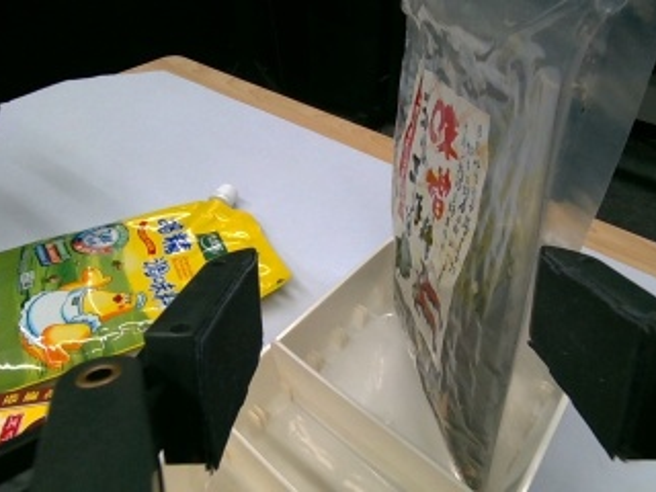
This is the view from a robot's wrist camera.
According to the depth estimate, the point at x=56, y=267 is 34.6 cm from the camera.
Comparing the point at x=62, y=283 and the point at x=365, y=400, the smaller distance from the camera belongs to the point at x=365, y=400.
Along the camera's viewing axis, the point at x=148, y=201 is 43.8 cm out.
